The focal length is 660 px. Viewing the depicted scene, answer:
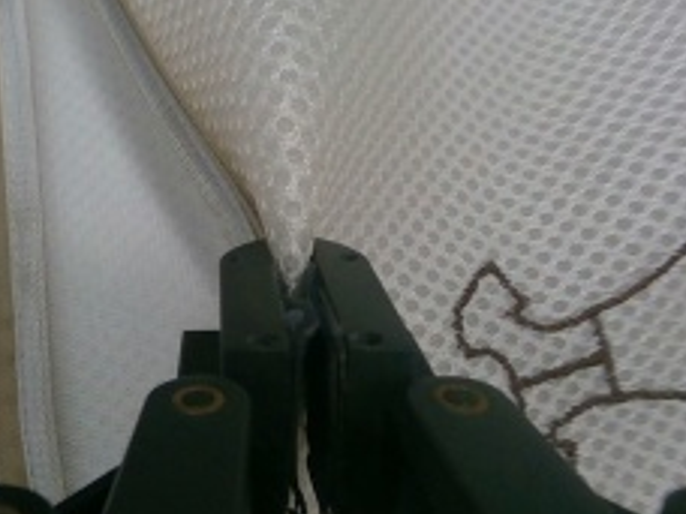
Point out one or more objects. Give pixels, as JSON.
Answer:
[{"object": "mesh", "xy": [290, 196]}]

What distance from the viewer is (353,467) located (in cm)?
8.0

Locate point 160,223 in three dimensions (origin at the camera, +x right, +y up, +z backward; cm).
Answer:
(-4.1, 0.7, -14.3)

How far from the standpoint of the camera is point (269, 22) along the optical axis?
0.399 ft

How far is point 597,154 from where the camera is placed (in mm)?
164

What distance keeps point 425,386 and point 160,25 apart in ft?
0.35

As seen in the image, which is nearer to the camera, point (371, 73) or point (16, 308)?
point (16, 308)

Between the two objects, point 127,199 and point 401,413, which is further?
point 127,199

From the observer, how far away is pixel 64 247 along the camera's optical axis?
14.4 cm

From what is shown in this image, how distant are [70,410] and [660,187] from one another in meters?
0.14

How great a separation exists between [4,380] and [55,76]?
7.4 centimetres

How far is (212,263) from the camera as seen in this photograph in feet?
0.46

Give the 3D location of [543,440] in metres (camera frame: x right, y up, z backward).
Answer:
(0.019, -0.018, -0.069)

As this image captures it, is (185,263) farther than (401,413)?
Yes

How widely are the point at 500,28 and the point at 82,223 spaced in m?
0.12

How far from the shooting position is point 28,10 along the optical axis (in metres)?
0.15

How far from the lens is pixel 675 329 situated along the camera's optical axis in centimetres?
15.3

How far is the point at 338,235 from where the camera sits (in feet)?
0.50
